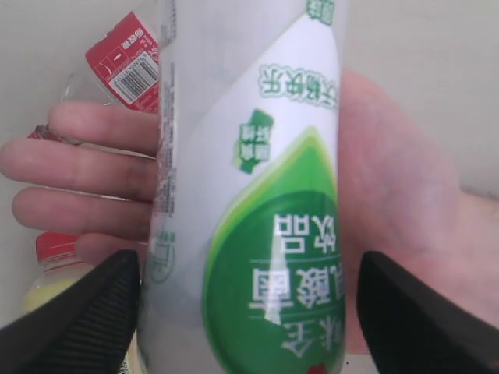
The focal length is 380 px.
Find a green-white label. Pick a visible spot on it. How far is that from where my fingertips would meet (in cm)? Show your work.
Where the fingertips would meet: pixel (253, 279), depth: about 12.0 cm
Green-white label: pixel (257, 195), depth: about 9.2 cm
Ahead = object depth - fingertip depth = 9.2 - 12.0 = -2.8 cm
Right of the fingertips: about 0.1 cm
Down from the fingertips: about -2.8 cm
Total distance = sqrt(ahead^2 + right^2 + down^2) = sqrt((-2.8)^2 + 0.1^2 + (-2.8)^2) = 4.0 cm
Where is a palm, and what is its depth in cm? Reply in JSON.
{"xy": [398, 179], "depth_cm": 13.6}
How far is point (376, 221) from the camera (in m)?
0.140
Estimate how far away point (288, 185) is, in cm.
9.4
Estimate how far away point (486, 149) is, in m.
0.244
